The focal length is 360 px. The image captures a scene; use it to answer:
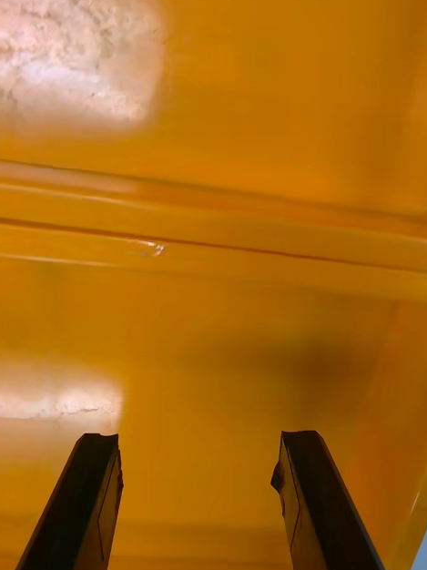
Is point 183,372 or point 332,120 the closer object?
point 332,120

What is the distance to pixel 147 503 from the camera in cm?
28.4

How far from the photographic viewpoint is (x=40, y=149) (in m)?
0.196

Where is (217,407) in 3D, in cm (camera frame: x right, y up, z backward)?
(0.3, -8.8, -25.9)

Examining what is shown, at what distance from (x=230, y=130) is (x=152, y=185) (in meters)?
0.054

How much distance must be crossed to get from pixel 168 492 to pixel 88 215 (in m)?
0.234

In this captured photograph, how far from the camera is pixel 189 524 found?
11.58 inches

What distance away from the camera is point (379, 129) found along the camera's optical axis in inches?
8.04

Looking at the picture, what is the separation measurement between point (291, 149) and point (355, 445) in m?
0.222

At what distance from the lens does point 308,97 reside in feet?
0.644

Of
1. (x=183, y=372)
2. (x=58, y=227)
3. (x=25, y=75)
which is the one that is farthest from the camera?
(x=183, y=372)

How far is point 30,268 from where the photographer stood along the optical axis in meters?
0.217

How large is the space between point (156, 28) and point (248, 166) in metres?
0.086

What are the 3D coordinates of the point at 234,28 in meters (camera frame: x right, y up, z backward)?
(0.011, 0.134, -0.183)

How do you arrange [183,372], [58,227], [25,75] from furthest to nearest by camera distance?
[183,372]
[25,75]
[58,227]

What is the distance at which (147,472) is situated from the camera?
274 mm

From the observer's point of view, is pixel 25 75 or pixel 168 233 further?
pixel 25 75

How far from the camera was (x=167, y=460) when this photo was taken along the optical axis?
0.271 metres

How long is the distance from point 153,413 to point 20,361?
0.321ft

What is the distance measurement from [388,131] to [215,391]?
0.647ft

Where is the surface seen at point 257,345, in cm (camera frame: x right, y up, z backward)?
(2.9, -4.1, -24.4)

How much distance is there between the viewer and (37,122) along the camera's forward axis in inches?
7.53

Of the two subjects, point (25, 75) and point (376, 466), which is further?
point (376, 466)
